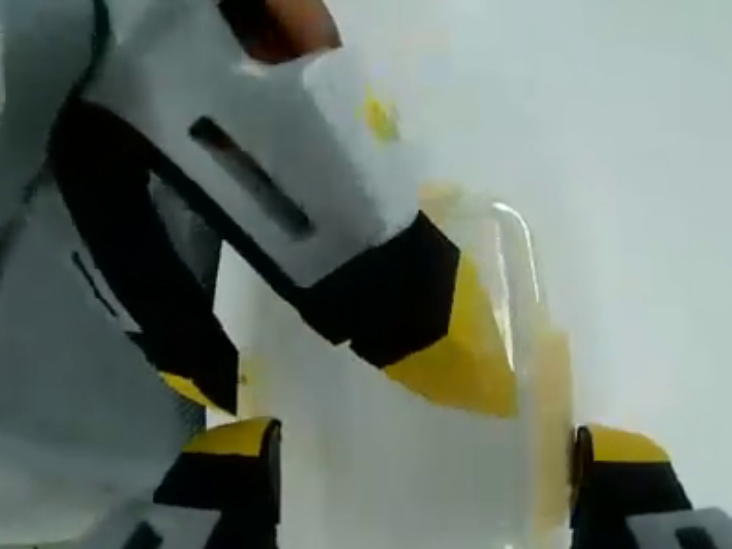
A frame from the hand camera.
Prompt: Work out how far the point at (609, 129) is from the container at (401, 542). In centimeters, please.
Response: 27.0 cm

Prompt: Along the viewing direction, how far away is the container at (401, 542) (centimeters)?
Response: 17.1 cm

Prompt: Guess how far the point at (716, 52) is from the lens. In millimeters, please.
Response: 173 mm

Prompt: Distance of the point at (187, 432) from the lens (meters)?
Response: 0.247 m

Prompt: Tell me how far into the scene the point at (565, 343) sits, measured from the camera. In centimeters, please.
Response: 17.2 cm

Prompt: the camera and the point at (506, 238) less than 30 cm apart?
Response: yep

